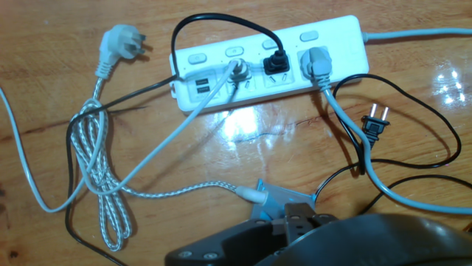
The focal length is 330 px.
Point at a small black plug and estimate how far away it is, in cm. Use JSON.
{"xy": [374, 125], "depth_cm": 37.5}
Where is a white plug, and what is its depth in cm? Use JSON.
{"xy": [122, 41], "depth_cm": 37.3}
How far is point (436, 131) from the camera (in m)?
0.39
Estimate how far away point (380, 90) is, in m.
0.40
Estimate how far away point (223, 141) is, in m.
0.39
